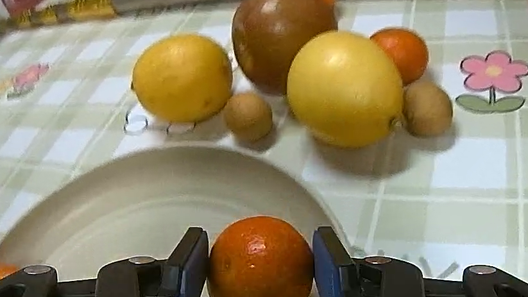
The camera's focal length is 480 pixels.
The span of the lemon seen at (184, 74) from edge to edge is 6.1 centimeters.
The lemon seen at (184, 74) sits 27.5 centimeters from the camera.
